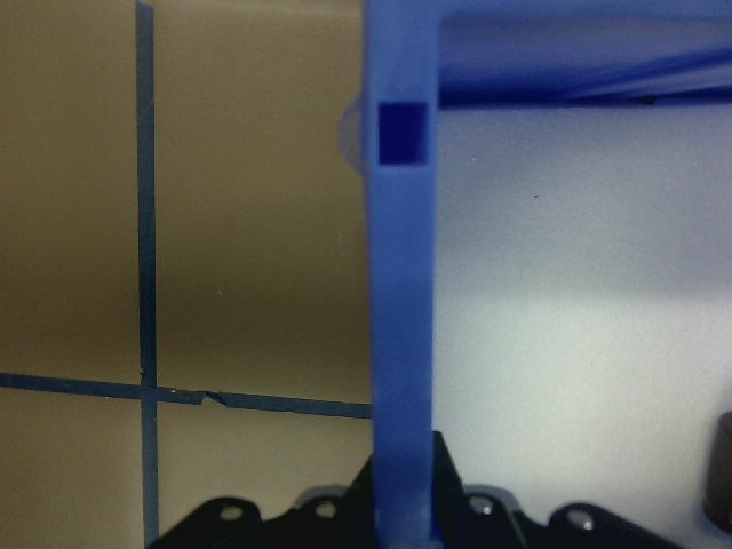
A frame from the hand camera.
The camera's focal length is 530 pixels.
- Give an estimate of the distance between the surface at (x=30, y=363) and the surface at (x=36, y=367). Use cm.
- The surface at (x=30, y=363) and the surface at (x=36, y=367) are 0.5 cm apart.
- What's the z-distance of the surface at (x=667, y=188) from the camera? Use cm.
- Relative to the camera, the surface at (x=667, y=188) sits at a depth of 26.0 cm.
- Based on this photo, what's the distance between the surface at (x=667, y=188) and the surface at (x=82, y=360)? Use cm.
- Straight-line distance, the surface at (x=667, y=188) to the surface at (x=82, y=360): 35.1 cm.
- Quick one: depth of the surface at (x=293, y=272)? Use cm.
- From the viewpoint of this photo, the surface at (x=293, y=272) is 31.9 cm away.
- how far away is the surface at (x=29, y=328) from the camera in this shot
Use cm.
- The image puts the surface at (x=29, y=328) at a depth of 33.2 cm.
